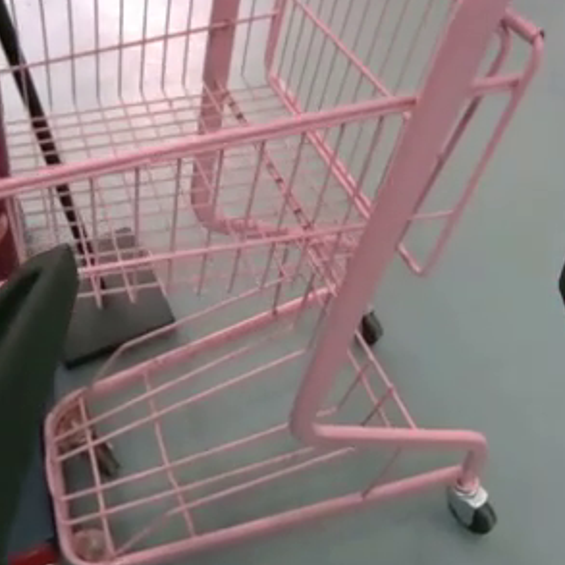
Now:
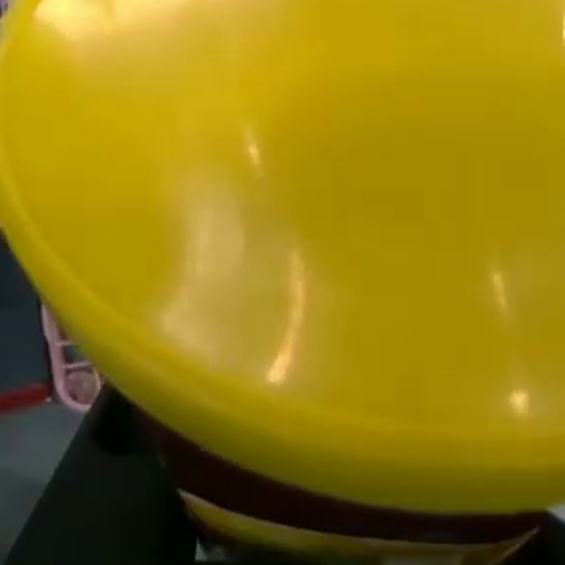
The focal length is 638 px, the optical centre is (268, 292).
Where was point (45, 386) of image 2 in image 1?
[50, 547]
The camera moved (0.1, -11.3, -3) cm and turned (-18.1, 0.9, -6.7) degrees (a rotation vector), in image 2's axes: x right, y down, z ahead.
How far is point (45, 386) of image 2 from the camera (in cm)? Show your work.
Match in image 1: (50, 547)
Lens distortion: small
Without the rotation = (50, 547) rotated by (18.1, -0.9, 6.7) degrees = (38, 309)
Shift in y = 309 - 386 = -77 px
Pixels from centre = 309 - 292 = 17 px
Depth = (focal length * move down - pixels from centre * move ahead) / shift = (638 * (-11.3) - 17 * (-3)) / (-77) = (-7209.4 - (-51)) / (-77) = -7158.4 / (-77) = 93.0 cm
